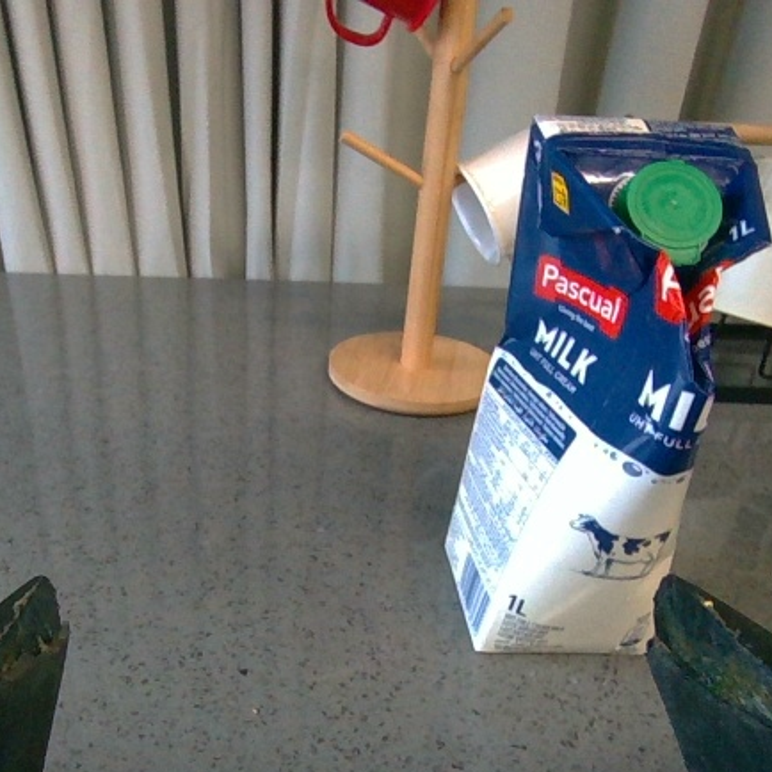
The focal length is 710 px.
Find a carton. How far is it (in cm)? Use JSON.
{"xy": [595, 408], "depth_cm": 24.0}
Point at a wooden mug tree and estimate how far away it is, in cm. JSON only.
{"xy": [413, 372], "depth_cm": 51.3}
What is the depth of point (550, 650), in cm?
29.3
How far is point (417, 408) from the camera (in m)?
0.474
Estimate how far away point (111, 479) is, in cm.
40.1
